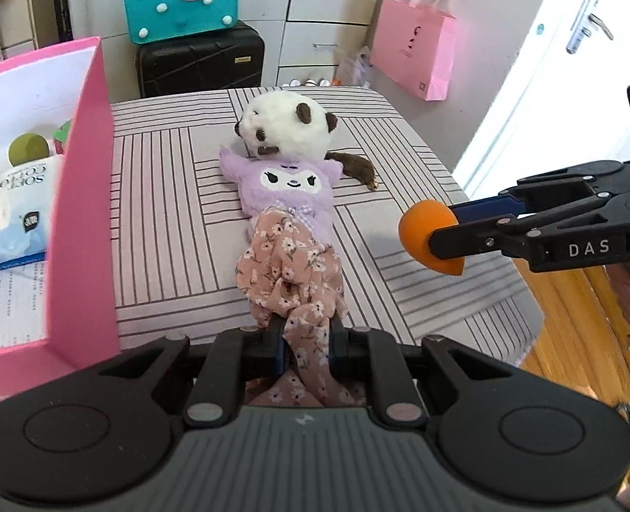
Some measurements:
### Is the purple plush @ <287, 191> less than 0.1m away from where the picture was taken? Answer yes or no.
no

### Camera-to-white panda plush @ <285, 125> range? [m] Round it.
Roughly 0.25m.

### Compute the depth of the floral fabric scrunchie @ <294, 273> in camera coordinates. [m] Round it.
I'd estimate 0.14m.

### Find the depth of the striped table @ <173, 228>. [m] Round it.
Roughly 0.26m.

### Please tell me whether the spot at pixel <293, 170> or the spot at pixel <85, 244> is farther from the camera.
The spot at pixel <293, 170> lies farther out.

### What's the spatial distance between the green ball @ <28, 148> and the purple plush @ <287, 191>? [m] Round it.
I'd say 0.26m.

